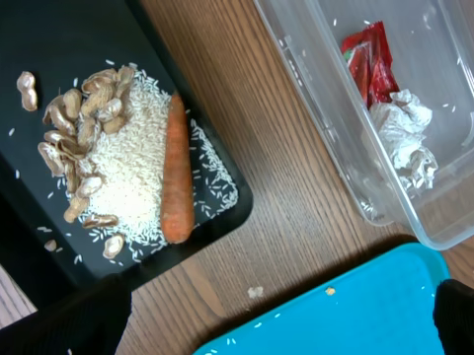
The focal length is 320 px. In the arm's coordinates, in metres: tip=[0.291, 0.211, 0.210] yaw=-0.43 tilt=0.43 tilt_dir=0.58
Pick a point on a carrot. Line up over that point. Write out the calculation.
Carrot: pixel (178, 210)
Where the gripper would land: (229, 193)
Error right in the image ≈ -0.043 m
Error up in the image ≈ -0.009 m
Image right, in the arm's axes = (cos(yaw), sin(yaw)) = (cos(-0.43), sin(-0.43)) = (0.909, -0.417)
Image up, in the arm's axes = (-sin(yaw), cos(yaw)) = (0.417, 0.909)
Move = error right × image right + error up × image up = -0.043 × (0.909, -0.417) + (-0.009) × (0.417, 0.909) = (-0.043, 0.010) m
Goal = tip + move = (0.291, 0.211) + (-0.043, 0.010) = (0.248, 0.221) m
Distance to move = √((-0.043)² + 0.010²) = 0.044 m
Lined up to begin with (within 0.02 m)? 0.044 ≥ 0.02, so no
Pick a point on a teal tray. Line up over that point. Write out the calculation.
Teal tray: pixel (373, 319)
Where the gripper would land: (229, 193)
Error right in the image ≈ 0.157 m
Error up in the image ≈ -0.146 m
Image right, in the arm's axes = (cos(yaw), sin(yaw)) = (cos(-0.43), sin(-0.43)) = (0.909, -0.417)
Image up, in the arm's axes = (-sin(yaw), cos(yaw)) = (0.417, 0.909)
Move = error right × image right + error up × image up = 0.157 × (0.909, -0.417) + (-0.146) × (0.417, 0.909) = (0.082, -0.198) m
Goal = tip + move = (0.291, 0.211) + (0.082, -0.198) = (0.373, 0.013) m
Distance to move = √(0.082² + (-0.198)²) = 0.214 m
Lined up to begin with (within 0.02 m)? 0.214 ≥ 0.02, so no
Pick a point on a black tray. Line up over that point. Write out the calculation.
Black tray: pixel (52, 38)
Where the gripper would land: (229, 193)
Error right in the image ≈ -0.139 m
Error up in the image ≈ 0.129 m
Image right, in the arm's axes = (cos(yaw), sin(yaw)) = (cos(-0.43), sin(-0.43)) = (0.909, -0.417)
Image up, in the arm's axes = (-sin(yaw), cos(yaw)) = (0.417, 0.909)
Move = error right × image right + error up × image up = -0.139 × (0.909, -0.417) + 0.129 × (0.417, 0.909) = (-0.073, 0.175) m
Goal = tip + move = (0.291, 0.211) + (-0.073, 0.175) = (0.218, 0.386) m
Distance to move = √((-0.073)² + 0.175²) = 0.190 m
Lined up to begin with (within 0.02 m)? 0.190 ≥ 0.02, so no
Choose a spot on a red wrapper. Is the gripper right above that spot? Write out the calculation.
Red wrapper: pixel (364, 45)
Where the gripper would land: (229, 193)
Error right in the image ≈ 0.120 m
Error up in the image ≈ 0.136 m
Image right, in the arm's axes = (cos(yaw), sin(yaw)) = (cos(-0.43), sin(-0.43)) = (0.909, -0.417)
Image up, in the arm's axes = (-sin(yaw), cos(yaw)) = (0.417, 0.909)
Move = error right × image right + error up × image up = 0.120 × (0.909, -0.417) + 0.136 × (0.417, 0.909) = (0.166, 0.074) m
Goal = tip + move = (0.291, 0.211) + (0.166, 0.074) = (0.457, 0.285) m
Distance to move = √(0.166² + 0.074²) = 0.182 m
Lined up (within 0.02 m)? 0.182 ≥ 0.02, so no
